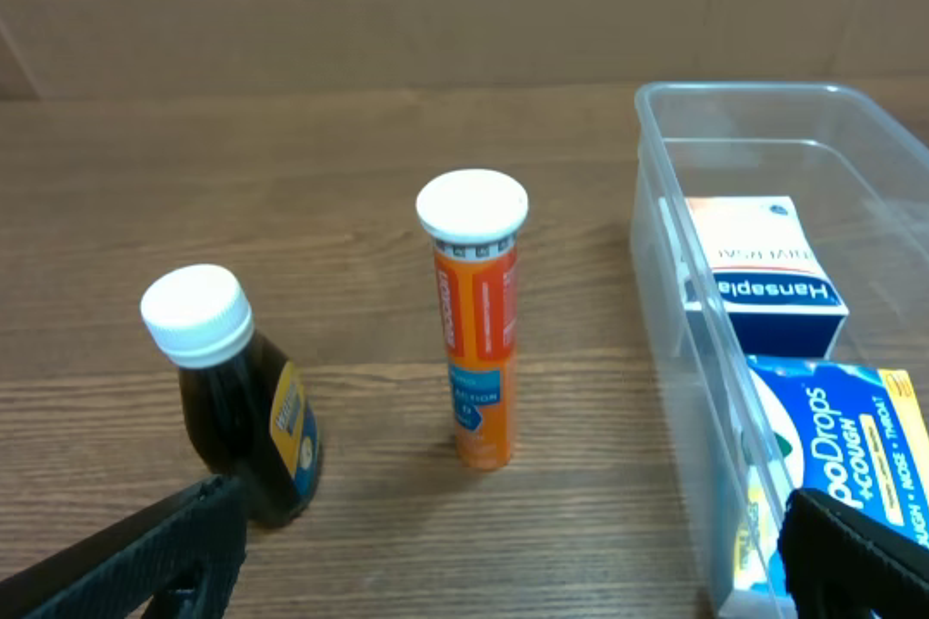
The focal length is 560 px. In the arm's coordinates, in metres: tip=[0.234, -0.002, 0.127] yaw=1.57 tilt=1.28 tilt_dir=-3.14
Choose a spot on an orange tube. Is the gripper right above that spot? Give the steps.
Orange tube: pixel (474, 326)
Where the gripper would land: below the image
Error right in the image ≈ -0.012 m
Error up in the image ≈ 0.086 m
Image right, in the arm's axes = (cos(yaw), sin(yaw)) = (cos(1.57), sin(1.57)) = (0.001, 1.000)
Image up, in the arm's axes = (-sin(yaw), cos(yaw)) = (-1.000, 0.001)
Move = error right × image right + error up × image up = -0.012 × (0.001, 1.000) + 0.086 × (-1.000, 0.001) = (-0.086, -0.012) m
Target = tip + move = (0.234, -0.002) + (-0.086, -0.012) = (0.148, -0.014) m
Length of the move = √((-0.086)² + (-0.012)²) = 0.087 m
Lined up (within 0.02 m)? 0.087 ≥ 0.02, so no
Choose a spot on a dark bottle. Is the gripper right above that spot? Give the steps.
Dark bottle: pixel (242, 404)
Where the gripper would land: below the image
Error right in the image ≈ -0.092 m
Error up in the image ≈ 0.071 m
Image right, in the arm's axes = (cos(yaw), sin(yaw)) = (cos(1.57), sin(1.57)) = (0.001, 1.000)
Image up, in the arm's axes = (-sin(yaw), cos(yaw)) = (-1.000, 0.001)
Move = error right × image right + error up × image up = -0.092 × (0.001, 1.000) + 0.071 × (-1.000, 0.001) = (-0.071, -0.092) m
Target = tip + move = (0.234, -0.002) + (-0.071, -0.092) = (0.163, -0.094) m
Length of the move = √((-0.071)² + (-0.092)²) = 0.116 m
Lined up (within 0.02 m)? 0.116 ≥ 0.02, so no
